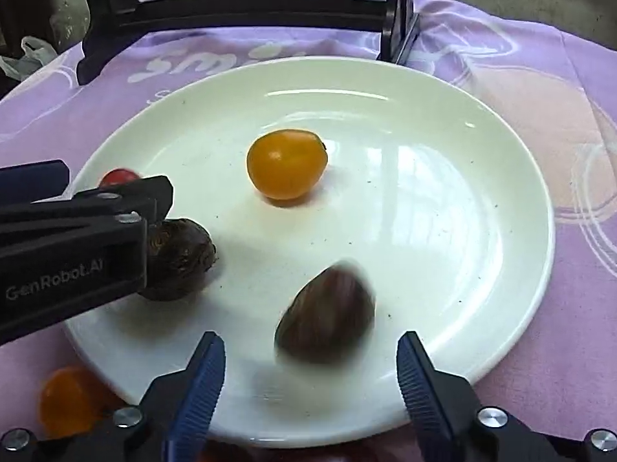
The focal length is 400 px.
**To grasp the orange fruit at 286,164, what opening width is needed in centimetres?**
The orange fruit at 286,164: about 4.2 cm.

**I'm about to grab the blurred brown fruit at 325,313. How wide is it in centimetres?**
roughly 2.9 cm

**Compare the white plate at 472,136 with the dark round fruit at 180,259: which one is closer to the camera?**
The closer one is the dark round fruit.

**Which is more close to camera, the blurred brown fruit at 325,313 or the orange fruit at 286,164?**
That's the blurred brown fruit.

